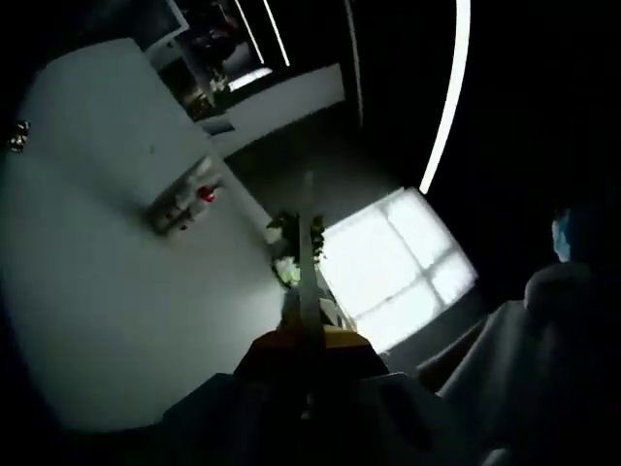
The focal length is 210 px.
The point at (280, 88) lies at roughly 2.32m from the camera.
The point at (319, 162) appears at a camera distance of 3.26m.
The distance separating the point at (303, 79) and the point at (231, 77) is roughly 3.45m.
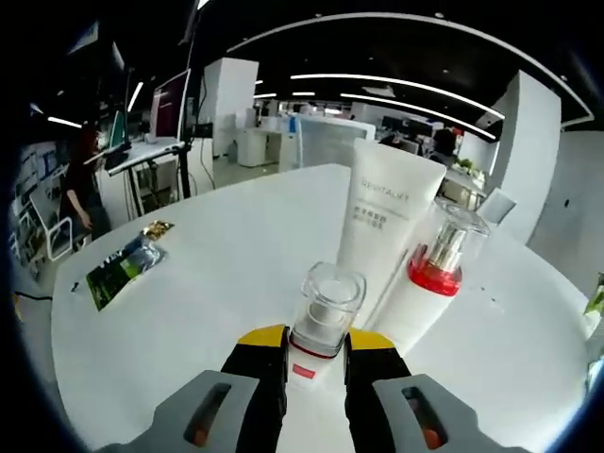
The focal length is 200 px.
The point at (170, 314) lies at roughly 0.18m from the camera.
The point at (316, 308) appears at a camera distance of 0.08m.
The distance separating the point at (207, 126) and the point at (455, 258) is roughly 4.51m.
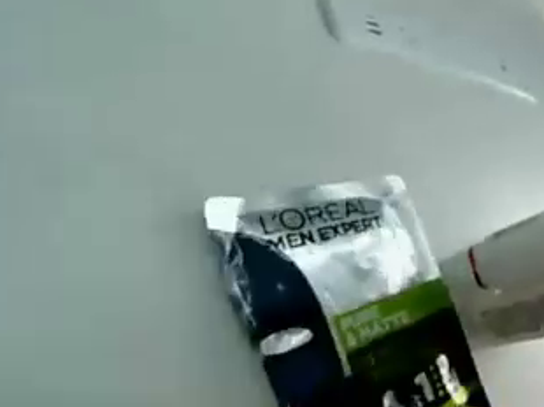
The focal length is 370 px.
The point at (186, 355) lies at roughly 0.14m from the camera.
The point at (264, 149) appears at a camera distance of 0.19m.
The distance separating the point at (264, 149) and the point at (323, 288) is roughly 0.07m.
